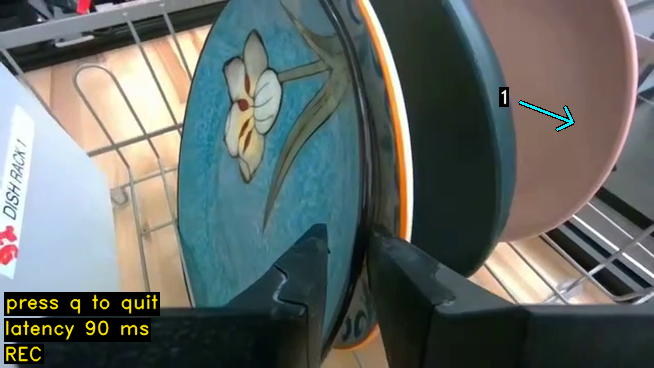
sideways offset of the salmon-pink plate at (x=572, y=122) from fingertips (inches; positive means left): -4.1
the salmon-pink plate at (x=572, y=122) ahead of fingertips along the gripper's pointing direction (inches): 2.3
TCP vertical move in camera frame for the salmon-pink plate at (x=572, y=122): up
